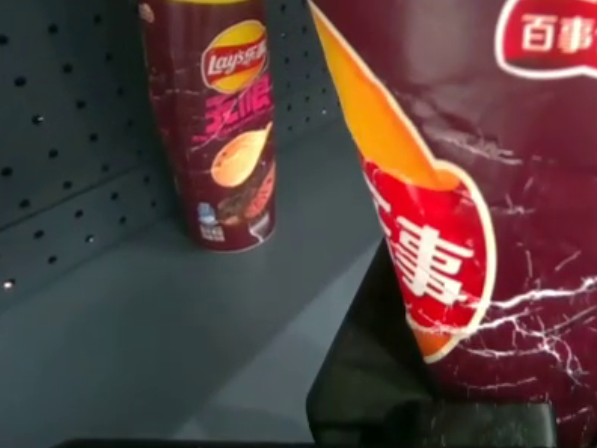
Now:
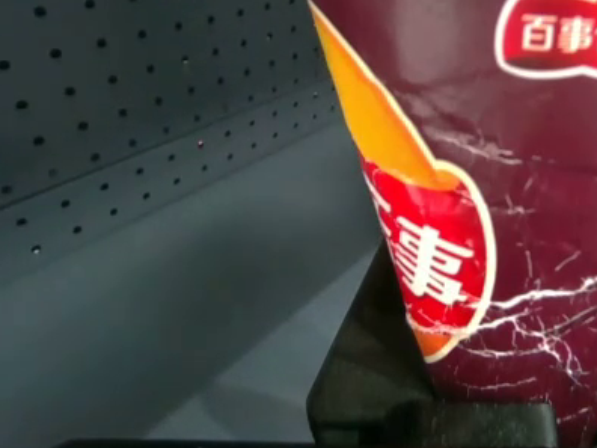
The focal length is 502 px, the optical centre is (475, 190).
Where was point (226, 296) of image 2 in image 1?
[211, 318]
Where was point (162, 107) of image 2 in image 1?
[134, 130]
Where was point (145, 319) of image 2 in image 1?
[129, 347]
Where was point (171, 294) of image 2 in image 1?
[154, 320]
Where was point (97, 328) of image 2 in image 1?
[79, 359]
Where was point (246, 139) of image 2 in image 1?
hidden
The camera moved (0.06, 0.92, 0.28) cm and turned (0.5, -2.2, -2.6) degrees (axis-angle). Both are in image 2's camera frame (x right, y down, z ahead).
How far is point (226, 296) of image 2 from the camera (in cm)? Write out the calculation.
In image 1: (211, 318)
Lens distortion: small
With the camera's turn undone = (211, 318) rotated by (-0.5, 2.2, 2.6) degrees = (229, 309)
Disparity in y = 309 - 296 = 13 px
Pixels from centre = 309 - 190 = 119 px
Depth = (focal length * move down - pixels from centre * move ahead) / disparity = (502 * 0.92 - 119 * 0.28) / 13 = (461.84 - 33.32) / 13 = 428.52 / 13 = 33.0 cm
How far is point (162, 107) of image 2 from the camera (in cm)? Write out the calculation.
In image 1: (134, 130)
Lens distortion: small
With the camera's turn undone = (134, 130) rotated by (-0.5, 2.2, 2.6) degrees = (165, 121)
Disparity in y = 121 - 107 = 14 px
Pixels from centre = 121 - 190 = -69 px
Depth = (focal length * move down - pixels from centre * move ahead) / disparity = (502 * 0.92 - (-69) * 0.28) / 14 = (461.84 - (-19.32)) / 14 = 481.16 / 14 = 34.4 cm
